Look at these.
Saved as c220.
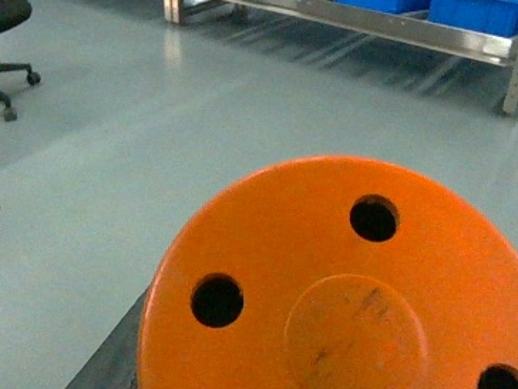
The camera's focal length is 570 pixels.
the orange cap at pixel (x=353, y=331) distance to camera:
2.7 inches.
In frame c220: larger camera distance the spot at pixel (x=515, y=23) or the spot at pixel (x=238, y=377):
The spot at pixel (x=515, y=23).
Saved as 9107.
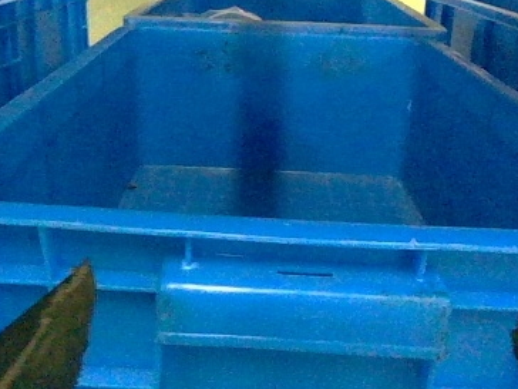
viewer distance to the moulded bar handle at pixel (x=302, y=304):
7.9 inches.
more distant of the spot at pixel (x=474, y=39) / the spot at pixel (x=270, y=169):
The spot at pixel (x=474, y=39).
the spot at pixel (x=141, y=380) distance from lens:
9.0 inches.
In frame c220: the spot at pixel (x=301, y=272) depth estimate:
2.7 inches.
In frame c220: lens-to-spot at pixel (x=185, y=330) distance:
2.7 inches.
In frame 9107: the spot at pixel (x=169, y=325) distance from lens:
8.0 inches.
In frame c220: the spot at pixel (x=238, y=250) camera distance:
2.7 inches.
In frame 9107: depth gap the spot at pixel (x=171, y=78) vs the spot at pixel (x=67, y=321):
19.7 inches.
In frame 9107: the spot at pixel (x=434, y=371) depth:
8.8 inches.
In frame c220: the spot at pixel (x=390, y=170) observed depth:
2.8 inches.
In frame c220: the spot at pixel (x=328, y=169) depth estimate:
2.7 inches.
